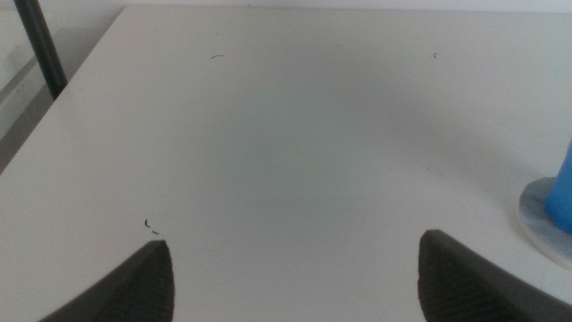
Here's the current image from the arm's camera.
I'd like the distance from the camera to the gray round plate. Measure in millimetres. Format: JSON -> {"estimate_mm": 261}
